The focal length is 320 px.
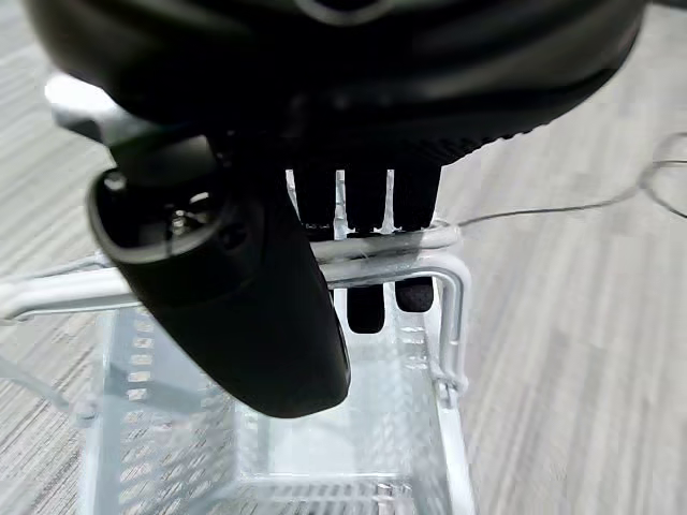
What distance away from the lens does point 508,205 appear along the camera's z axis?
0.87 m

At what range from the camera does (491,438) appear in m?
0.57

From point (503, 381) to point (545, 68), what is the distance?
0.69 m

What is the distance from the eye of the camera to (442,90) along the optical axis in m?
0.05

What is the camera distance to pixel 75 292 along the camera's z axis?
12.2 cm

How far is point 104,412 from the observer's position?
0.21 meters

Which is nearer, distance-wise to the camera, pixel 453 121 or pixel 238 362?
pixel 453 121

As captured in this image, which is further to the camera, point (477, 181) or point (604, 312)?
point (477, 181)

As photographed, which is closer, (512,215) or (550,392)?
(550,392)

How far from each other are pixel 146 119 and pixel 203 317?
0.115 ft

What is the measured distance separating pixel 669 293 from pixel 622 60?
0.94 metres

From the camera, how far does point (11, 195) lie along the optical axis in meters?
0.94

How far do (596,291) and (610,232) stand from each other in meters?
0.19

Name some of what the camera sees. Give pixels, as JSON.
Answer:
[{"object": "basket", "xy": [268, 452]}]

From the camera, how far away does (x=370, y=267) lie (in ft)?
0.32

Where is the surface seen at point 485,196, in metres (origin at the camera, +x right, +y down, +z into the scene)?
(0.398, -0.196, 0.892)

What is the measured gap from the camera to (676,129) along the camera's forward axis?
983 mm

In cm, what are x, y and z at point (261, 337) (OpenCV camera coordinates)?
(-1.8, 1.5, 7.0)
